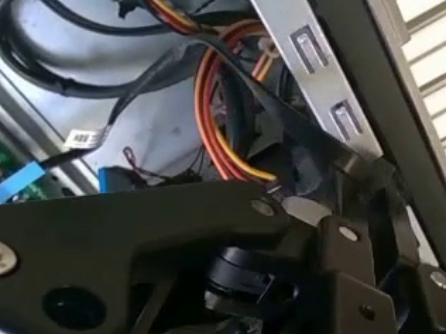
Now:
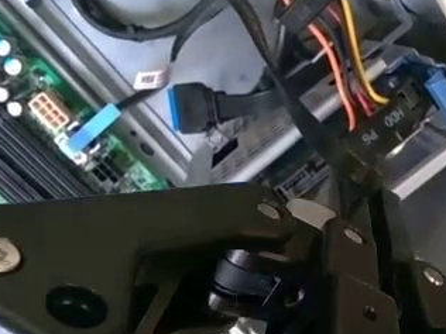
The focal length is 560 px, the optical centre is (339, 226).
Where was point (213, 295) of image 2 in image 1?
on the gripper
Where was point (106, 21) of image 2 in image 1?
[32, 70]
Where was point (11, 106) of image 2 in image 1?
out of view
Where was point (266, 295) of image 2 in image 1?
on the gripper
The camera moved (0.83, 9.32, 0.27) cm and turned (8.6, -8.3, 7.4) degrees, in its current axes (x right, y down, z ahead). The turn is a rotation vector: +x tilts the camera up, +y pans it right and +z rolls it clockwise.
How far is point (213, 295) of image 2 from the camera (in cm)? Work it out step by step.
Match in image 1: it moves with the camera, so can't triangulate
Estimated depth ~ 10.5 cm
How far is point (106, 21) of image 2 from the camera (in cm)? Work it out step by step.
Match in image 1: (32, 70)
Lens distortion: small
Without the rotation = (32, 70) rotated by (-8.6, 8.3, -7.4) degrees = (126, 196)
Shift in y = 196 - 21 = 175 px
Pixels from centre = 196 - 226 = -30 px
Depth = (focal length * move down - pixels from centre * move ahead) / shift = (560 * 9.32 - (-30) * 0.27) / 175 = (5219.2 - (-8.1)) / 175 = 5227.3 / 175 = 29.9 cm
